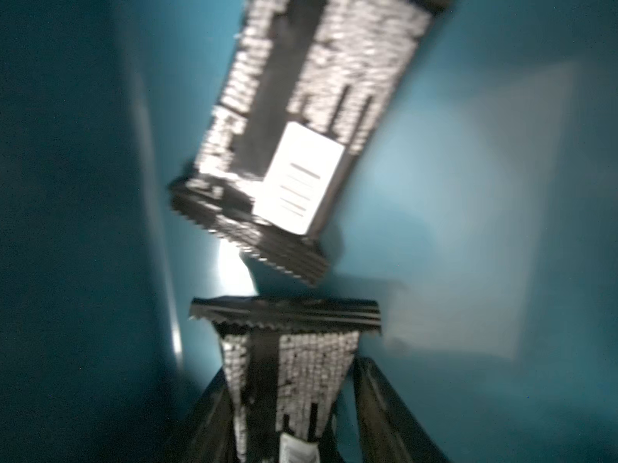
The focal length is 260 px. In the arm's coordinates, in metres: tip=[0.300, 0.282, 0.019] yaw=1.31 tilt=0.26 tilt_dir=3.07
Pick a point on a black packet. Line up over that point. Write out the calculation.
Black packet: pixel (287, 385)
Spot straight below the gripper: (306, 377)
Error right in the picture: about -0.005 m
Error up in the picture: about 0.010 m (measured parallel to the ground, though from here the point appears below the landing spot)
Picture right, in the arm's axes = (cos(yaw), sin(yaw)) = (cos(1.31), sin(1.31)) = (0.258, 0.966)
Picture up, in the arm's axes = (-sin(yaw), cos(yaw)) = (-0.966, 0.258)
Move = error right * picture right + error up * picture up = -0.005 * (0.258, 0.966) + 0.010 * (-0.966, 0.258) = (-0.011, -0.002) m
Goal = tip + move = (0.300, 0.282) + (-0.011, -0.002) = (0.289, 0.280) m
Length of the move = sqrt((-0.011)^2 + (-0.002)^2) = 0.011 m
Already lined up (within 0.02 m)? 0.011 < 0.02, so yes
